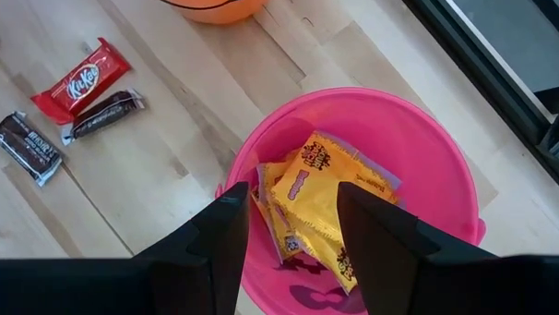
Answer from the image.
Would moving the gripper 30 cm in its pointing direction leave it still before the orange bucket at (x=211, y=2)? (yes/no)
No.
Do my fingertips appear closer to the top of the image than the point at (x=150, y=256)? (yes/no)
Yes.
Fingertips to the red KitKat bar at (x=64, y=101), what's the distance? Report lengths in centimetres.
Approximately 26.6 cm.
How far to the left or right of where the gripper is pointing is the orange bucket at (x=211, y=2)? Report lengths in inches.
Left by 2.1 in.
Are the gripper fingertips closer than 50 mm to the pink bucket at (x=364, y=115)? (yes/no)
No.
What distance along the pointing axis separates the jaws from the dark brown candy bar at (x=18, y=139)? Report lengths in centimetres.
Approximately 15.6 cm.
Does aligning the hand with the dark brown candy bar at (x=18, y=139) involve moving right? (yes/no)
No.
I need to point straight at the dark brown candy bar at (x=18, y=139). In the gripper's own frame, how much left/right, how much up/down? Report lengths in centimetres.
Left by 24.0 cm, down by 3.2 cm.
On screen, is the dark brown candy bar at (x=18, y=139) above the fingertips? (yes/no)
Yes.
